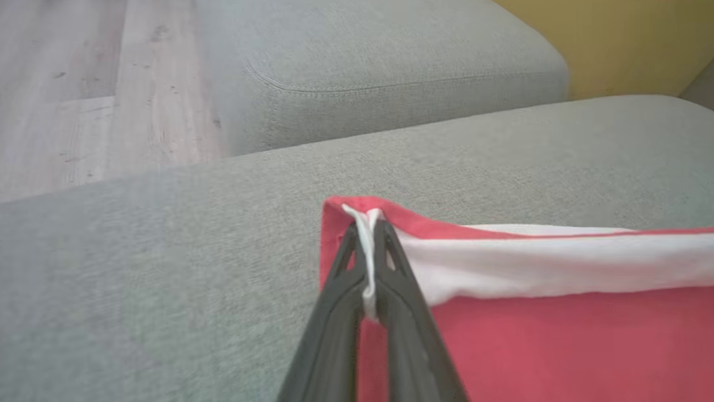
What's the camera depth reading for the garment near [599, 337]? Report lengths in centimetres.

13.7 cm.

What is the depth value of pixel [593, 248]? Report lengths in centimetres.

14.0 cm.

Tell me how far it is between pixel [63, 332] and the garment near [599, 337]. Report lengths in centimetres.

23.8 cm.

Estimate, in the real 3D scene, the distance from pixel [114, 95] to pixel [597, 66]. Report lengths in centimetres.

112.3 cm.

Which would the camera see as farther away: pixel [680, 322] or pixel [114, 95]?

Pixel [114, 95].

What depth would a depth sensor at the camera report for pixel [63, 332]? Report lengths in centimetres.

12.9 cm.

